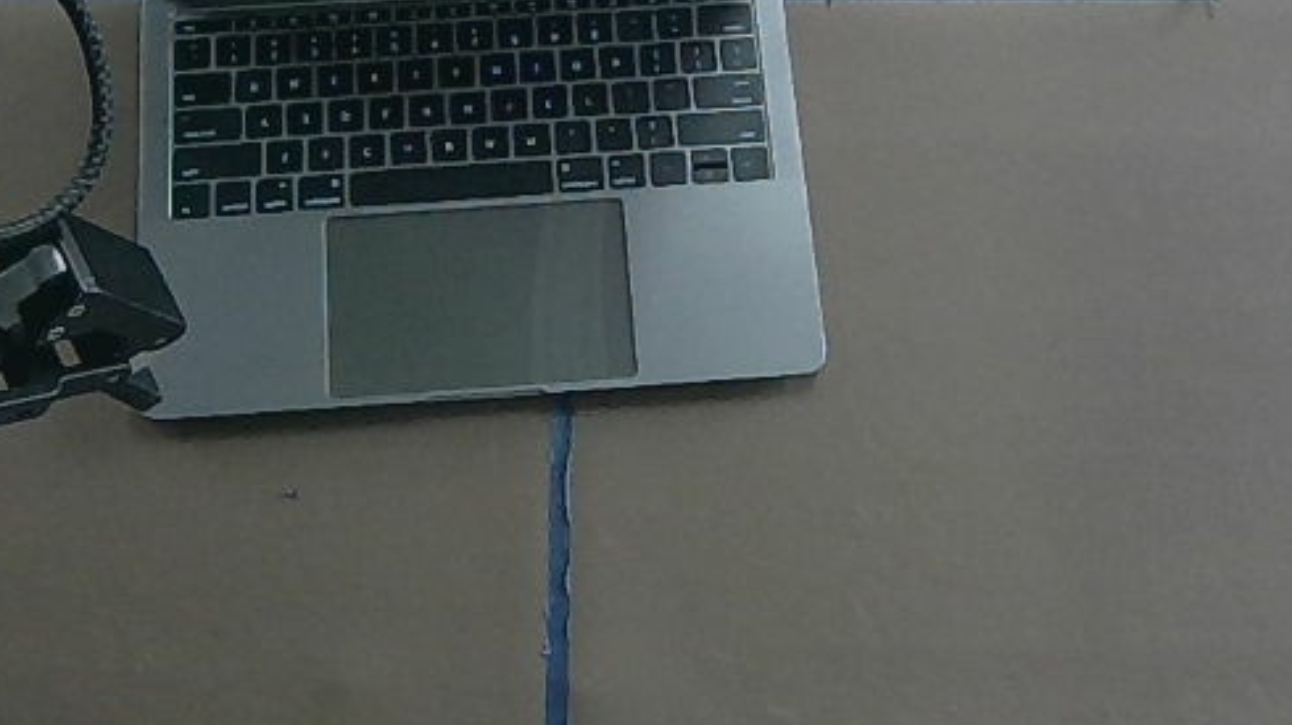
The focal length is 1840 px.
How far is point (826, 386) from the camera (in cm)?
82.8
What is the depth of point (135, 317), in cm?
48.9
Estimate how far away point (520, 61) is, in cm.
87.1
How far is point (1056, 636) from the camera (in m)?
0.791
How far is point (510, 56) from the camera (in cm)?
87.2
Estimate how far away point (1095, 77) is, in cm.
88.8
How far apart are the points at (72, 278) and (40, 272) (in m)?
0.008
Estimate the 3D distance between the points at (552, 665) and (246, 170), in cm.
26.6
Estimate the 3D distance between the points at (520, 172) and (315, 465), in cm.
16.3
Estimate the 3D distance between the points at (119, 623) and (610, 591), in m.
0.210
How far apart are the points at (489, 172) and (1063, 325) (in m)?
0.272
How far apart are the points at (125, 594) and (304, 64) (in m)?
0.255
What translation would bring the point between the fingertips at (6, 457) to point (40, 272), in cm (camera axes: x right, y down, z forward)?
3.9, -5.9, -9.4
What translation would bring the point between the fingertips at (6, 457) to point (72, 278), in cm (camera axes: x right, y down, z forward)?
4.7, -5.8, -9.4
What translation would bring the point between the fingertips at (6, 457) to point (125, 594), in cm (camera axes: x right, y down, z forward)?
-2.6, 9.1, 23.6
